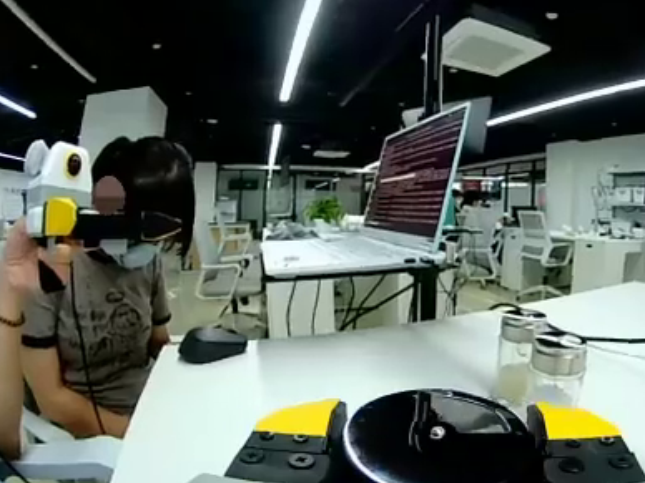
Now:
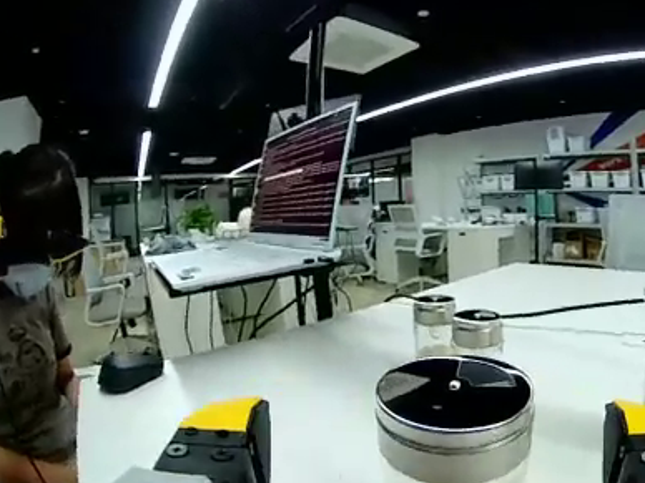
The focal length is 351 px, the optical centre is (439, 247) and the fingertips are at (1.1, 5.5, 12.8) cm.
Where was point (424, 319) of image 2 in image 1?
[511, 335]
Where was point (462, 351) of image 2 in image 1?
[539, 375]
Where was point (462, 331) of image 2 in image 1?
[541, 354]
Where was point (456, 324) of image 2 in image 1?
[535, 346]
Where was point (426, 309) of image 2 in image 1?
[513, 324]
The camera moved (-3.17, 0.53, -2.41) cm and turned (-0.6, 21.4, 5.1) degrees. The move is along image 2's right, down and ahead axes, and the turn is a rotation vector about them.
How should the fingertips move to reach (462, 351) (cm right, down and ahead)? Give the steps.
Match in image 1: (539, 375)
Lens distortion: too large to triangulate
Estimated depth: about 29.3 cm
Right of the camera: about 2.0 cm
Down from the camera: about 9.0 cm
From the fingertips = (right, down, depth) - fingertips = (2.0, 9.0, 29.3) - (1.1, 5.5, 12.8) = (0.9, 3.5, 16.5) cm
Between the fingers? no
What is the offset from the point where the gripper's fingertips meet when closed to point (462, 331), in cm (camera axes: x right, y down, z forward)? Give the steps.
Match in image 1: (541, 354)
Lens distortion: too large to triangulate
Estimated depth: about 29.3 cm
Right of the camera: about 2.0 cm
Down from the camera: about 7.2 cm
From the fingertips = (right, down, depth) - fingertips = (2.0, 7.2, 29.3) - (1.1, 5.5, 12.8) = (0.9, 1.7, 16.5) cm
Between the fingers? no
